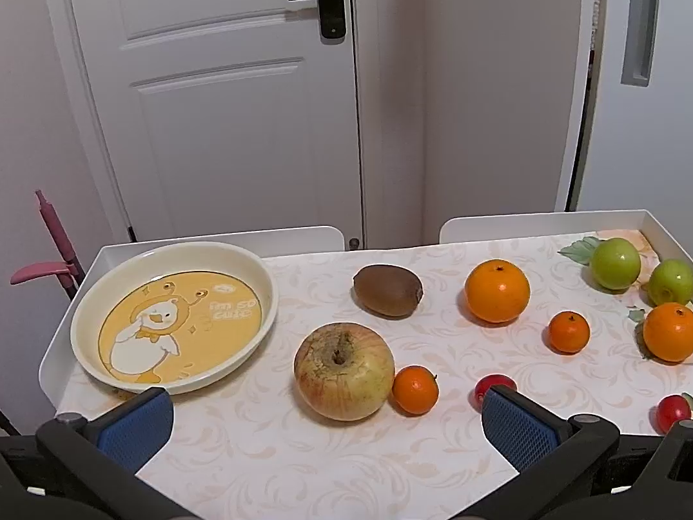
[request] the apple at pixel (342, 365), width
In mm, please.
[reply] 76 mm.
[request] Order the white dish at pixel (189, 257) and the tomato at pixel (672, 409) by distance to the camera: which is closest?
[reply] The tomato.
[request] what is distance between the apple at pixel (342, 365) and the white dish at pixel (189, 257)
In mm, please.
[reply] 240 mm.
